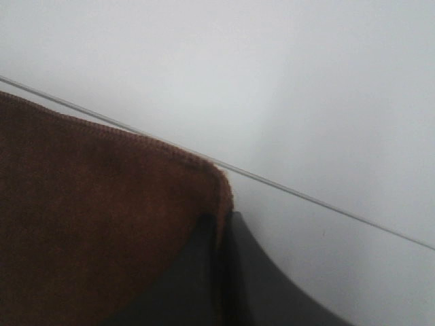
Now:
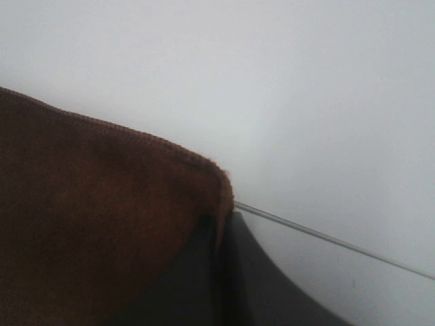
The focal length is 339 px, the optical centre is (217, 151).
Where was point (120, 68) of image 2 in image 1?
[136, 48]
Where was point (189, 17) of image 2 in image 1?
out of view
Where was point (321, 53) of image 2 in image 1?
[314, 35]
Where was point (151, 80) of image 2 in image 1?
[163, 60]
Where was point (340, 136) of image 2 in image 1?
[325, 112]
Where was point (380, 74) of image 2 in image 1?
[365, 56]
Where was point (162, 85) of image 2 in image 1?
[173, 64]
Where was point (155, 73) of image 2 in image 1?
[167, 53]
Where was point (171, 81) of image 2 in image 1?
[181, 61]
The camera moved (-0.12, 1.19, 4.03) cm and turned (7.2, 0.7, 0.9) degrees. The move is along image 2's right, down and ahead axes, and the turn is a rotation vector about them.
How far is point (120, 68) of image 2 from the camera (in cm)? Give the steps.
In image 1: (136, 48)
Lens distortion: small
Corrected for the turn = (136, 48) rotated by (-7.2, -0.7, -0.9) degrees = (133, 94)
Shift in y = 94 − 68 = 26 px
Pixels from centre = 94 − 151 = -57 px
Depth = (focal length × move down − pixels from centre × move ahead) ÷ shift = (339 × 1.19 − (-57) × 4.03) ÷ 26 = (403.41 − (-229.71)) ÷ 26 = 633.12 ÷ 26 = 24.4 cm
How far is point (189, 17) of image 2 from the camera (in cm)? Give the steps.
In image 1: out of view, so can't triangulate
Depth by eye ≈ 26.4 cm
